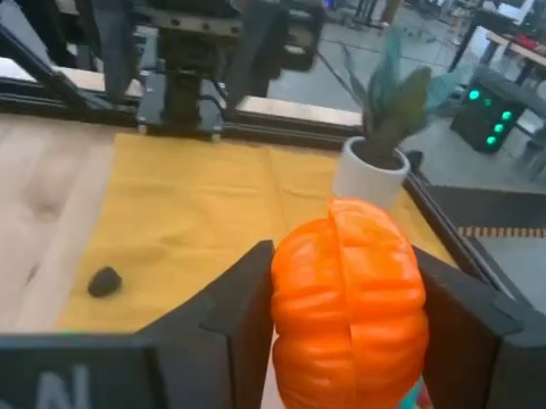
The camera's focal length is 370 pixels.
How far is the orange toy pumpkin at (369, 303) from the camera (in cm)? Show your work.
Real span ~ 3.3 cm
Edges: (272, 303), (423, 303)
Span in pixels = 423 - 272 = 151 px
Depth = focal length * real span / span in pixels = 370 * 3.3 / 151 = 8.1 cm
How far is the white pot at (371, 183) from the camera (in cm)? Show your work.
Real span ~ 9.5 cm
Edges: (338, 162), (401, 184)
Span in pixels = sqrt((401 - 338)**2 + (184 - 162)**2) = 67 px
Depth = focal length * real span / span in pixels = 370 * 9.5 / 67 = 52.5 cm
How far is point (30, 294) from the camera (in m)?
0.310
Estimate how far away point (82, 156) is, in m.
0.474
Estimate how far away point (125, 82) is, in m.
0.218
